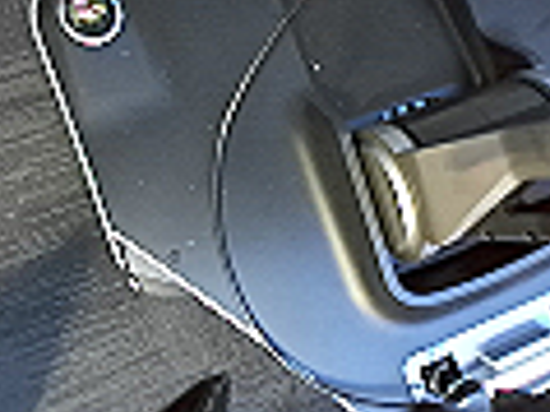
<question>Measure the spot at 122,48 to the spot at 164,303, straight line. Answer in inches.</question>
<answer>16.6</answer>
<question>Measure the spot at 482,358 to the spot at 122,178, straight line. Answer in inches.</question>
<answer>15.1</answer>
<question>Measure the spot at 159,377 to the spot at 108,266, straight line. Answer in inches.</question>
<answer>8.0</answer>
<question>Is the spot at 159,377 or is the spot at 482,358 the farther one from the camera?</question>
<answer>spot at 159,377</answer>
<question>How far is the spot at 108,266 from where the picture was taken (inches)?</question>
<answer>25.8</answer>
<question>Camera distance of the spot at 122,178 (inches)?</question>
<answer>15.0</answer>
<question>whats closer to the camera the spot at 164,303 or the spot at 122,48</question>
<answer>spot at 122,48</answer>
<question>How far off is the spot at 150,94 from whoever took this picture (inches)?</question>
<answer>15.2</answer>
